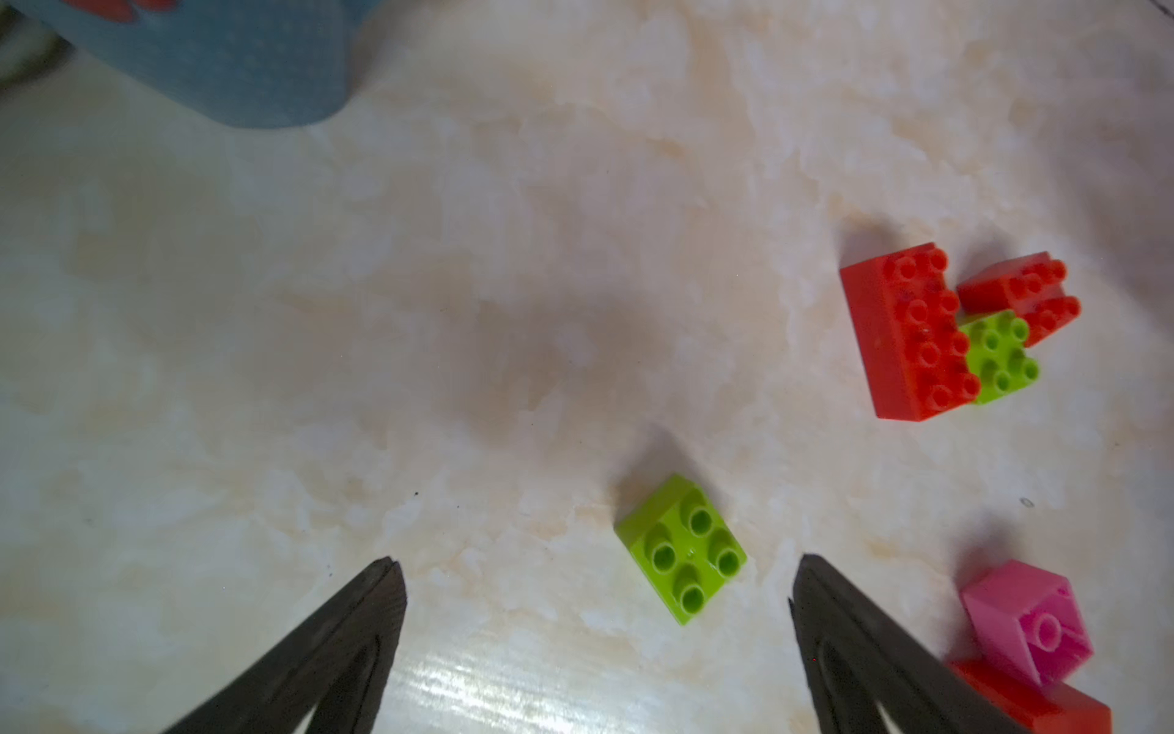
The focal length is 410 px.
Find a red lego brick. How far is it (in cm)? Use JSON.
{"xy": [902, 307], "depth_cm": 16.1}
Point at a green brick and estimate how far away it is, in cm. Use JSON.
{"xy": [686, 552], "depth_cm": 13.6}
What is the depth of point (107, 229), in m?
0.125
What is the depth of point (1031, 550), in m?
0.192
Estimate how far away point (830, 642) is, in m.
0.083
